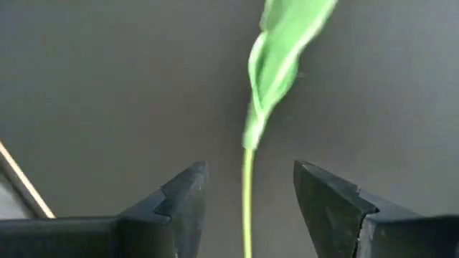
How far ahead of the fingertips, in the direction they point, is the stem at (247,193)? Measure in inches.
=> 0.9 in
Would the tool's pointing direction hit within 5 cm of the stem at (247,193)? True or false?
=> True
